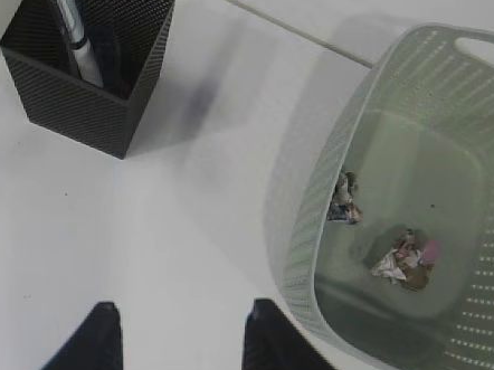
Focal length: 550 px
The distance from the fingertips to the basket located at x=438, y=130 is 0.361 m.
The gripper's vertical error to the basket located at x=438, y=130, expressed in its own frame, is 0.051 m down.
